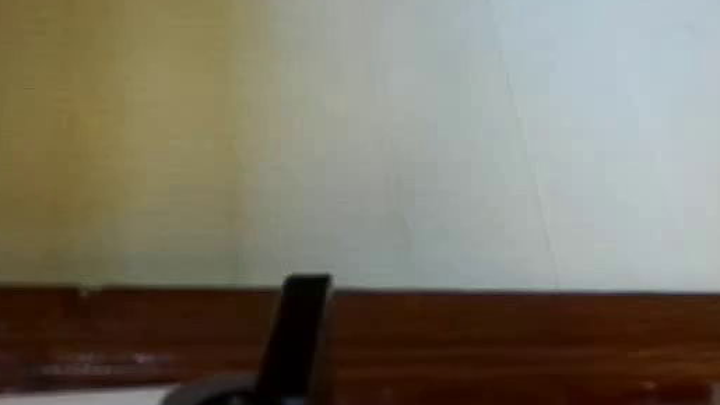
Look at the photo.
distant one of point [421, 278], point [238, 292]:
point [421, 278]
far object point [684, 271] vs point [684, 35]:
point [684, 35]
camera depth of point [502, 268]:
51.8 centimeters
